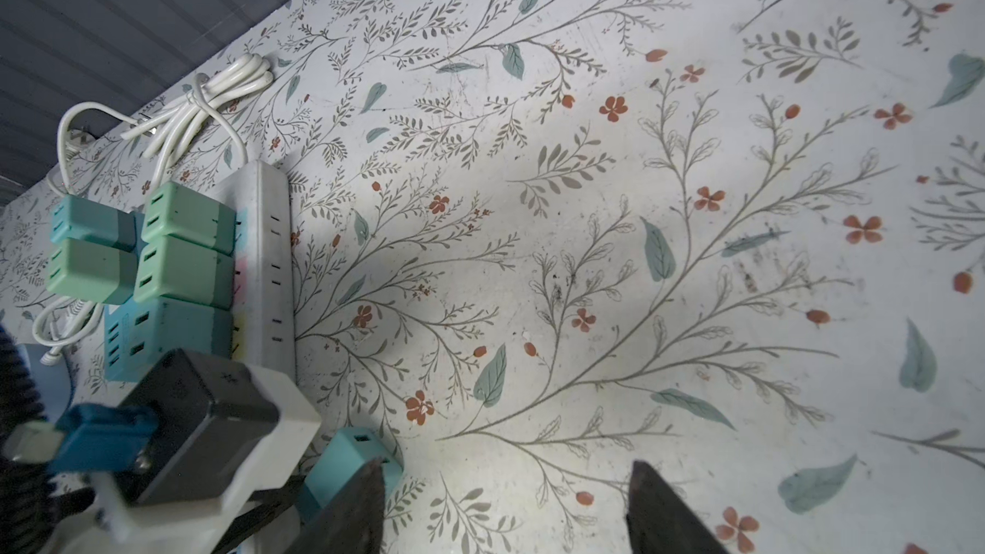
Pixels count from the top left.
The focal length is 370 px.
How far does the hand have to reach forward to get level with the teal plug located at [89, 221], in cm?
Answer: Roughly 24.2 cm.
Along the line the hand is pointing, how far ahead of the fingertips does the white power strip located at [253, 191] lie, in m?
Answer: Roughly 0.229 m.
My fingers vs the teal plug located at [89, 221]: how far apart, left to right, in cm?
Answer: 35.4 cm left.
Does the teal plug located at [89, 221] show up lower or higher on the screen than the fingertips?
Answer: Higher.
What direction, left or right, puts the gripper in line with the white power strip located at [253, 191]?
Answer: Left.
